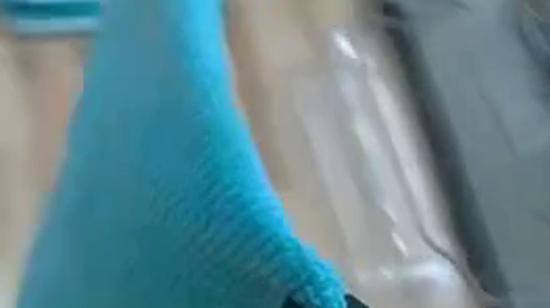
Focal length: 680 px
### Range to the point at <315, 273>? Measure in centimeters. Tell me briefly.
Roughly 10.0 centimeters.

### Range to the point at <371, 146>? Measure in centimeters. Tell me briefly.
Roughly 62.1 centimeters.

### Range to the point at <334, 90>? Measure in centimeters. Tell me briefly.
Roughly 62.3 centimeters.

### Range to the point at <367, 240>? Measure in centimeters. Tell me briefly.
Roughly 56.2 centimeters.

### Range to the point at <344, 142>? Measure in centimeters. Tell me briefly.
Roughly 60.0 centimeters.

